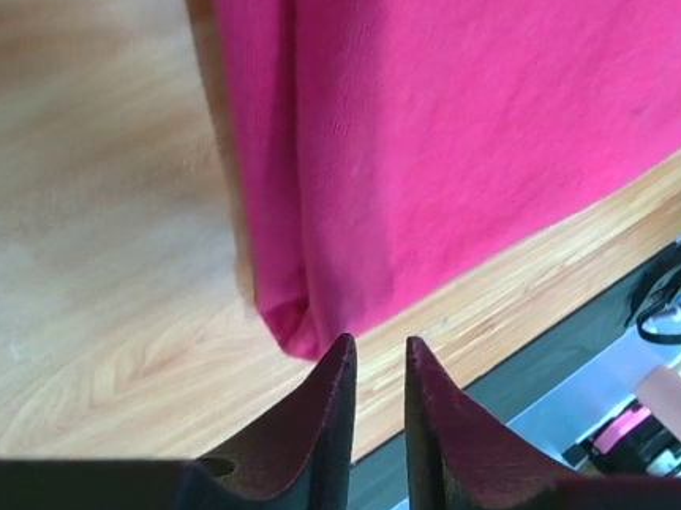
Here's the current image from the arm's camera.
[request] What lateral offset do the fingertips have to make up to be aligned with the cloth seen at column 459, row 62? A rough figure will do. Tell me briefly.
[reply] Estimate: 2 cm right.
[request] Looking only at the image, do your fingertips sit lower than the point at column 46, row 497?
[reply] No.
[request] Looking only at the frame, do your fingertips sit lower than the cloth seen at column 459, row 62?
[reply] Yes.
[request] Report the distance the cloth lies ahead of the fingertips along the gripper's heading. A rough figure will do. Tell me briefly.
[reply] 5 cm more.
